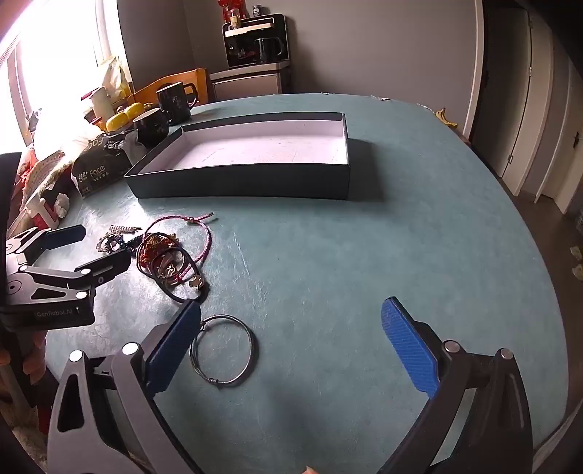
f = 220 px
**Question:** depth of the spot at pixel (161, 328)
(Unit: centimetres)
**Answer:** Roughly 7.7 cm.

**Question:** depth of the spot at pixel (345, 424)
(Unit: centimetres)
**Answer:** Roughly 9.4 cm.

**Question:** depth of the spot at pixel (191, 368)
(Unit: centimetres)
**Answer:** Roughly 12.4 cm.

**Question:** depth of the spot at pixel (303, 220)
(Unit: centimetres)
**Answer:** Roughly 20.6 cm.

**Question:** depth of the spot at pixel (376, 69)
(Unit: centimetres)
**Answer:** Roughly 102.8 cm.

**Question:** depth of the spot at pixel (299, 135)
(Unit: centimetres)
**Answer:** Roughly 32.9 cm.

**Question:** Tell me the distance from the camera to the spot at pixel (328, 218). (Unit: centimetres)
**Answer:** Depth: 20.5 cm.

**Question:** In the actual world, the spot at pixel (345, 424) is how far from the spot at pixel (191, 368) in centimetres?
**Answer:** It's about 10.5 cm.

